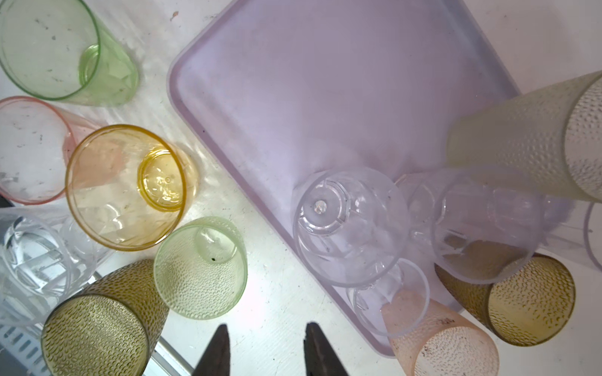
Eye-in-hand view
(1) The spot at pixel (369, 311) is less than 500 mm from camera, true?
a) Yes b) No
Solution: a
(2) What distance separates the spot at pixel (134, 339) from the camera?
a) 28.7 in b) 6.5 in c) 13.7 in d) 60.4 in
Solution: b
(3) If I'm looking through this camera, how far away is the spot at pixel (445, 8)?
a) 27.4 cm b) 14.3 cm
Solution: a
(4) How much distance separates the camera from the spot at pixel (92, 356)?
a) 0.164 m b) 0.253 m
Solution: a
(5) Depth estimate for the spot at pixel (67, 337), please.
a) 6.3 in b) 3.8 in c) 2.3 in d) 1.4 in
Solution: a
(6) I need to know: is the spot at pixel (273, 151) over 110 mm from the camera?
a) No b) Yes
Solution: b
